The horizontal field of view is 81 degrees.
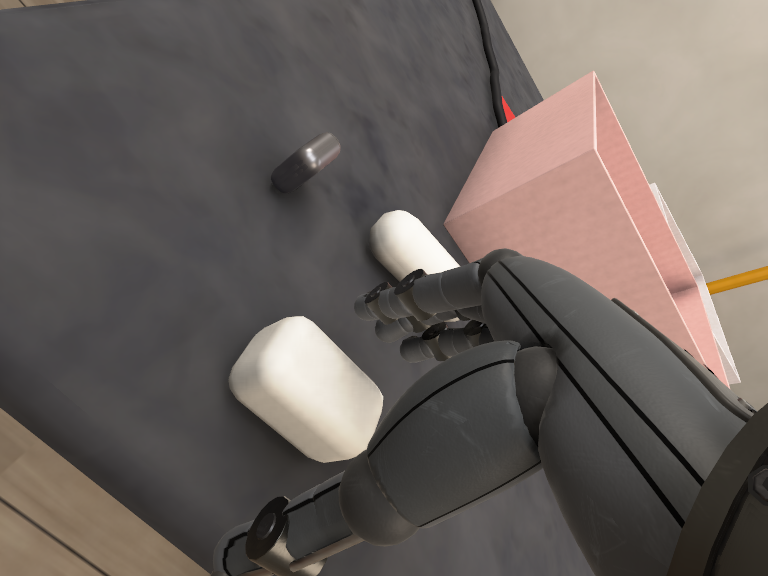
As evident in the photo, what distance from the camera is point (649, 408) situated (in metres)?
0.06

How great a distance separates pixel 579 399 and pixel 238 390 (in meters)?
0.13

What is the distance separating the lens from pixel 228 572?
4.20 inches

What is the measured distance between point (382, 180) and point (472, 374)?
0.817 feet

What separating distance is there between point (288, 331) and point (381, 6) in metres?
0.37

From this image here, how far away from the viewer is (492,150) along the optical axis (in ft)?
1.50

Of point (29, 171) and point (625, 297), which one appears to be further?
point (625, 297)

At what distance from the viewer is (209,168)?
203 millimetres

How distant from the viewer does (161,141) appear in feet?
0.62

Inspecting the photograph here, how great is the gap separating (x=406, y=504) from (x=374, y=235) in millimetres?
190

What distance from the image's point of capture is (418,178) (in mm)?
352

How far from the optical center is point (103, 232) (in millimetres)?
158

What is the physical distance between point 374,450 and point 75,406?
10.6 cm

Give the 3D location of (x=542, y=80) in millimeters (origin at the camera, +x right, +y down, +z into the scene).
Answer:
(688, -900, 1934)

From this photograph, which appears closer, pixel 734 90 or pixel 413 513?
pixel 413 513

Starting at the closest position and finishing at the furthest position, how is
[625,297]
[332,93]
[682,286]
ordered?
[332,93] → [625,297] → [682,286]

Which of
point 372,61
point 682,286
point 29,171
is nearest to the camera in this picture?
point 29,171

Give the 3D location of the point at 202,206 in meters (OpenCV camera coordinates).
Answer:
(-0.079, -0.035, 0.193)

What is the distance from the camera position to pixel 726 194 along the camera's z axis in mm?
1938

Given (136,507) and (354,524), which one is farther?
(136,507)

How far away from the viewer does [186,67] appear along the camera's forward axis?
0.696 ft

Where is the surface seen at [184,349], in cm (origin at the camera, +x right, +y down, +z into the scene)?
(-7.4, 2.3, 16.6)

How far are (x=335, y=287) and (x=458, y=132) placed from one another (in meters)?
0.28
